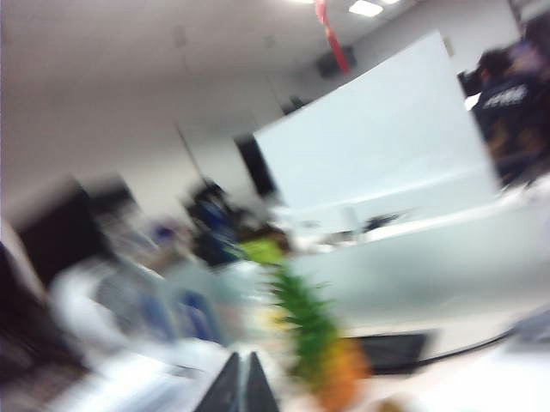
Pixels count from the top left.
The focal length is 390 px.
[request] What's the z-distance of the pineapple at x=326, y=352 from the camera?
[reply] 539 mm
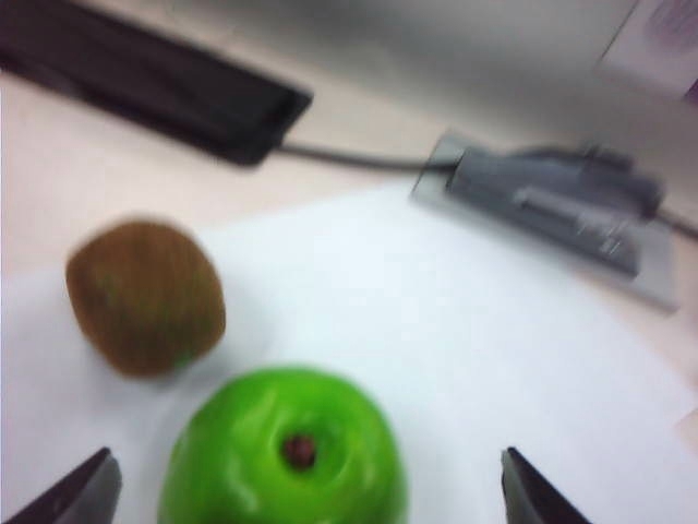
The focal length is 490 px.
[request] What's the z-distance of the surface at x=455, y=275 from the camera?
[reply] 295 mm
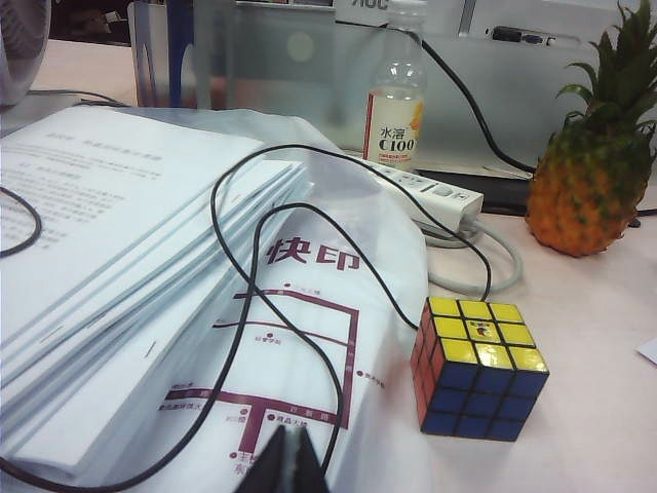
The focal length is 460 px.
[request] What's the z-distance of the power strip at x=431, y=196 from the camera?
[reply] 456 mm
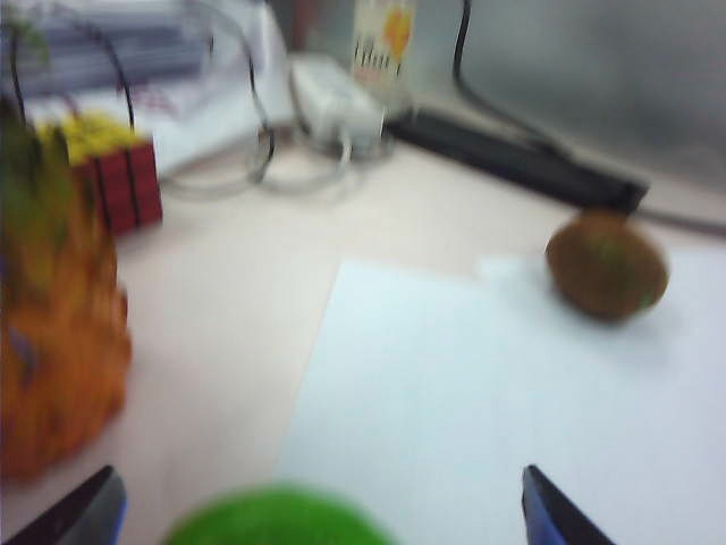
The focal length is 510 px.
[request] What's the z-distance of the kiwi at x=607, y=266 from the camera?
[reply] 291 mm
